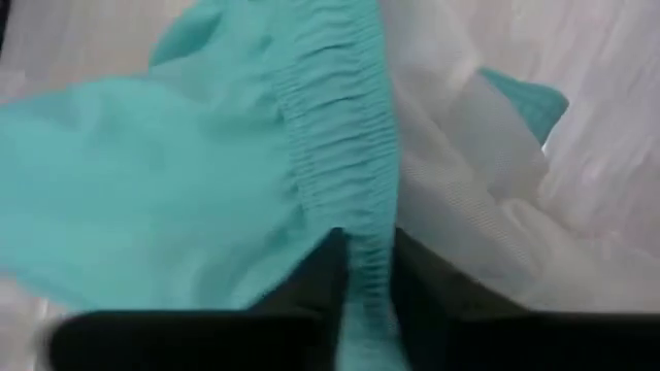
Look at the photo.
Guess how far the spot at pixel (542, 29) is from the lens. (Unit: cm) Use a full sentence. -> Seen from the camera, the spot at pixel (542, 29) lies at a depth of 18.2 centimeters.
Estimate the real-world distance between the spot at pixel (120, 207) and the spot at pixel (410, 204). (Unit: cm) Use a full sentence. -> The spot at pixel (120, 207) and the spot at pixel (410, 204) sit about 12.9 centimeters from each other.
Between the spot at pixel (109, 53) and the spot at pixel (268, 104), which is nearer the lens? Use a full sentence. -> The nearer to the camera, of the spot at pixel (268, 104) and the spot at pixel (109, 53), is the spot at pixel (268, 104).
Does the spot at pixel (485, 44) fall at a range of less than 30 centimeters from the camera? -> yes
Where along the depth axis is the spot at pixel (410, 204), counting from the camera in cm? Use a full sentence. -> The spot at pixel (410, 204) lies at roughly 11.9 centimeters from the camera.
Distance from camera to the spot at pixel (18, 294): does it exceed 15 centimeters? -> yes
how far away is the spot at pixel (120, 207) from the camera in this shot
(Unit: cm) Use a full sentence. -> Seen from the camera, the spot at pixel (120, 207) lies at a depth of 15.2 centimeters.
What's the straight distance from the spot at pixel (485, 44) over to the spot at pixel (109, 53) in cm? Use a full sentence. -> In the real scene, the spot at pixel (485, 44) and the spot at pixel (109, 53) are separated by 28.3 centimeters, point to point.
